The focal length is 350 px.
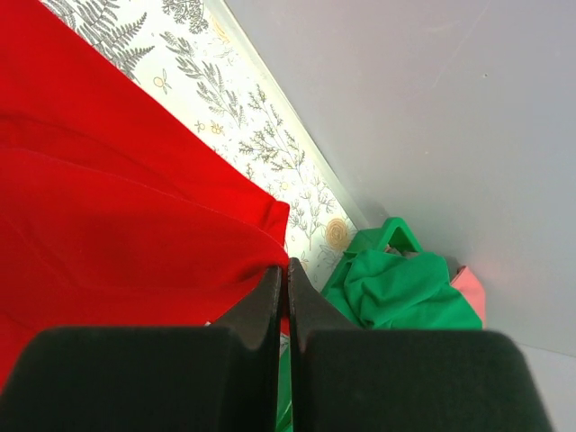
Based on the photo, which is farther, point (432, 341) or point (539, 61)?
point (539, 61)

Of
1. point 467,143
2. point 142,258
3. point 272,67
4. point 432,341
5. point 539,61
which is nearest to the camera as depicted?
point 432,341

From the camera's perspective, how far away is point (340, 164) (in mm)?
446

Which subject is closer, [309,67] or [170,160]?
[170,160]

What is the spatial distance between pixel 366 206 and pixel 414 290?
0.531 ft

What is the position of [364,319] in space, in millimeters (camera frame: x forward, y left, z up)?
(318, -68, -89)

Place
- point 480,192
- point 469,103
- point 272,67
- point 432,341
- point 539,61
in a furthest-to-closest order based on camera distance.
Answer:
point 272,67
point 480,192
point 469,103
point 539,61
point 432,341

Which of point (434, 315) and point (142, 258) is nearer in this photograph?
point (142, 258)

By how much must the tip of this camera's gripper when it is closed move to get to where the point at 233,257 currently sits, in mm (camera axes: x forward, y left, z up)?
(18, 25, 1)

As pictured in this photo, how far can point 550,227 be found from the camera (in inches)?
13.49

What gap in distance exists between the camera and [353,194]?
1.502 feet

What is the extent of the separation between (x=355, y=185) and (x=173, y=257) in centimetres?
31.5

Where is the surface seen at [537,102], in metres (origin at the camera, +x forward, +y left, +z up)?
(0.272, -0.194, 0.092)

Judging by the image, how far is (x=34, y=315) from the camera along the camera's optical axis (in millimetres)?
221

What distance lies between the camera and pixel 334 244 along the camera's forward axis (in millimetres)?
434

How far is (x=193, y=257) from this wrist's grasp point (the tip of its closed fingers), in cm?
5.5

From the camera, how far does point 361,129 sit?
1.278 feet

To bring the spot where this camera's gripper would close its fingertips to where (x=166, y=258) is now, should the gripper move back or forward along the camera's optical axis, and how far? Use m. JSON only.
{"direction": "forward", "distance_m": 0.037}

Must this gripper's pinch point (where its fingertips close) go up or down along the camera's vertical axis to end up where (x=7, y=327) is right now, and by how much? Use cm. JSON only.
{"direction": "down", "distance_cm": 4.8}

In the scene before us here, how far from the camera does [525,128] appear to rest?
291 mm

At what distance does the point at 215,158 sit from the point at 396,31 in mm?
193

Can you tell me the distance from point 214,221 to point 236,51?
0.244m

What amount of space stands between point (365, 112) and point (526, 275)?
0.265m

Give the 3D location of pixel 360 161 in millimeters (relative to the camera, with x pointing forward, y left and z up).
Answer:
(424, -86, 70)

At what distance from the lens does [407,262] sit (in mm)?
355

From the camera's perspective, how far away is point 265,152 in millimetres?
374

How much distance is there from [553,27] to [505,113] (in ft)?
0.230
